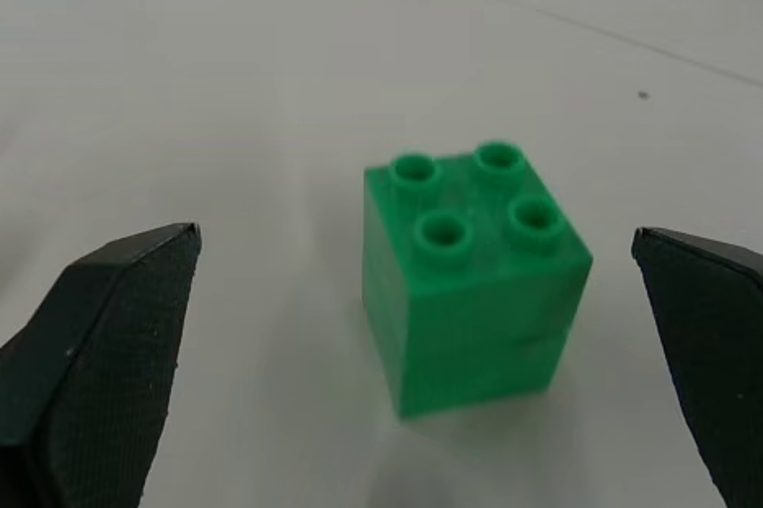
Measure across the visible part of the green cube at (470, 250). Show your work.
True size: about 5.0 cm
Opposite edges: (450, 156), (503, 396)
Size in the image = sqrt((503 - 450)^2 + (396 - 156)^2) = 246 px
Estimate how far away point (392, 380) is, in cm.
12.9
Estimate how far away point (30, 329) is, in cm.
6.6
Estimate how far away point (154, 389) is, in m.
0.080
